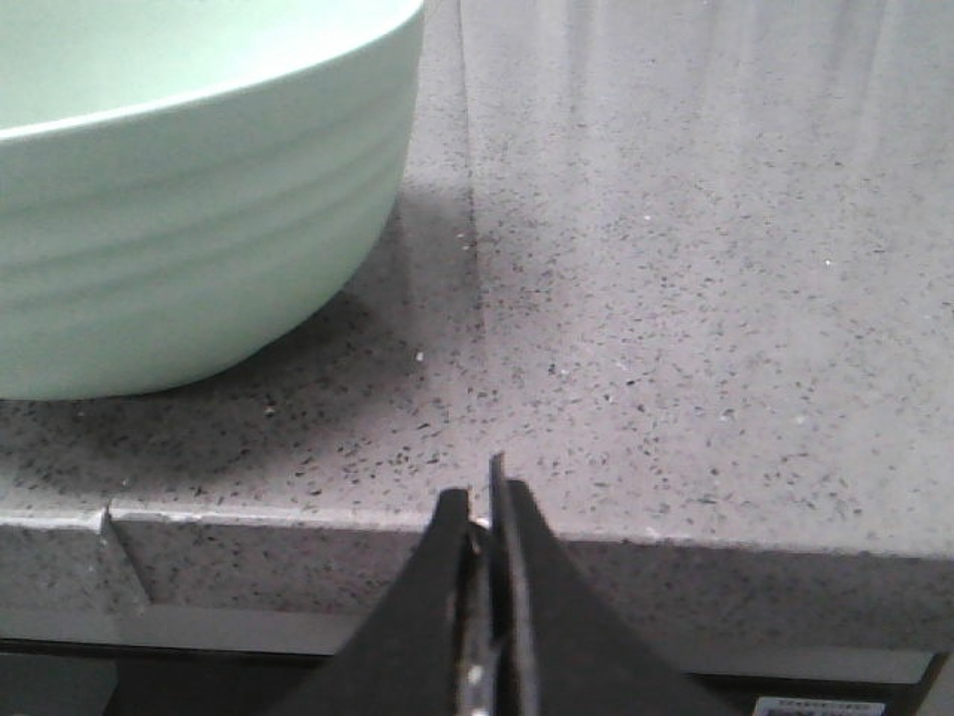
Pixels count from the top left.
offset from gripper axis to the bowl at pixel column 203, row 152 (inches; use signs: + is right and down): (-2.2, -2.1)
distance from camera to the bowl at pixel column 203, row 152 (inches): 5.7
